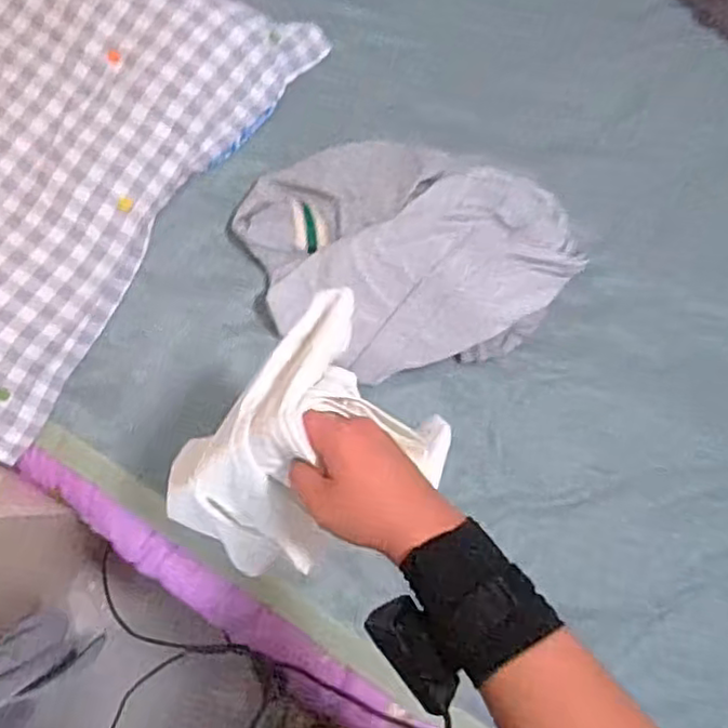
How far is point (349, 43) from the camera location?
1.102 meters

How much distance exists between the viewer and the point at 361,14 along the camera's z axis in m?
1.125

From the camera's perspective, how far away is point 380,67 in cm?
110.9

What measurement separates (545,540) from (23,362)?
0.720 meters

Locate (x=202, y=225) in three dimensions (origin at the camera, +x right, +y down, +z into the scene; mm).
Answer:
(-227, -192, 983)

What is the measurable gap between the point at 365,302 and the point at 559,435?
36.3cm

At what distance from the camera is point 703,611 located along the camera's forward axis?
1.013 meters

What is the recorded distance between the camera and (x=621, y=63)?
1.190 metres

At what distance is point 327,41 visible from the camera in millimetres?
1055

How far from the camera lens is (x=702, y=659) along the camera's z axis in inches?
40.22

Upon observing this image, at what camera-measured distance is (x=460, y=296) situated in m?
0.957

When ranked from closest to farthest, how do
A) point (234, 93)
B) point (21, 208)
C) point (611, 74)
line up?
point (21, 208)
point (234, 93)
point (611, 74)

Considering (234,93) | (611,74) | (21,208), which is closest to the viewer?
(21,208)

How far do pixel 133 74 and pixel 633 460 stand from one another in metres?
0.851

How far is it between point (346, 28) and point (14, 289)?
0.636 meters

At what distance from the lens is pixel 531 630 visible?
1.494ft

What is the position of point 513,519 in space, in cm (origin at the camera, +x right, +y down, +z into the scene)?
(19.3, 20.7, 100.0)

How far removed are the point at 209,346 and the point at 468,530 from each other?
1.840ft

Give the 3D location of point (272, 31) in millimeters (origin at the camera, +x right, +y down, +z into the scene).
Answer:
(-133, -463, 996)

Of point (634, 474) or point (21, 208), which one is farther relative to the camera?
point (634, 474)

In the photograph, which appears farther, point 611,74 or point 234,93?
point 611,74

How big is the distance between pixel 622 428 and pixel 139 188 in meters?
0.735

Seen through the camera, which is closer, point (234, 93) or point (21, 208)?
point (21, 208)
